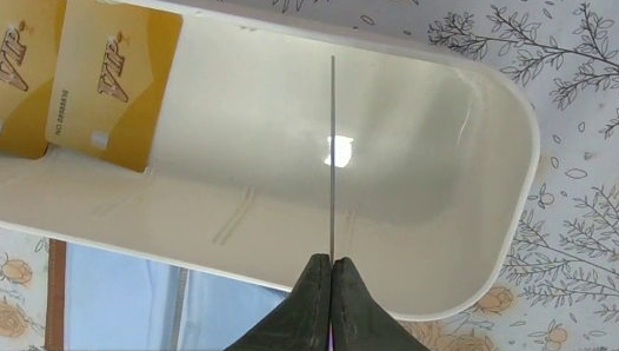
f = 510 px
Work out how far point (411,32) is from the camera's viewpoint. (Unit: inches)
9.5 in.
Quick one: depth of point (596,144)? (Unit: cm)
24.5 cm.
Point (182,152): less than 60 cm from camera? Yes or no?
Yes.
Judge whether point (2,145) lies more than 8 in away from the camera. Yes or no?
Yes.
